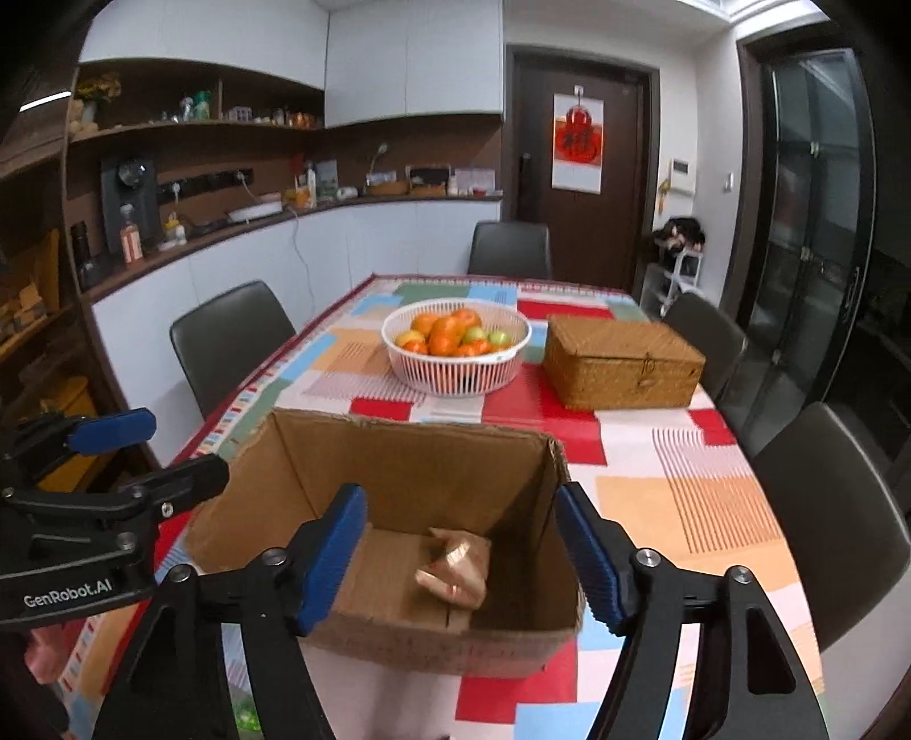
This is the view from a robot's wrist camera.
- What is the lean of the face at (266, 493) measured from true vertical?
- 2°.
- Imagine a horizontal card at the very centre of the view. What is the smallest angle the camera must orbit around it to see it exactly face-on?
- 60°.
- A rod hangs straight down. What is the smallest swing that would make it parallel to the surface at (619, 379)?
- 1°.
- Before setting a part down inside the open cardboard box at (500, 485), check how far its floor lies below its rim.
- 14.5 centimetres.
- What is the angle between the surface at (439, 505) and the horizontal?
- 89°.
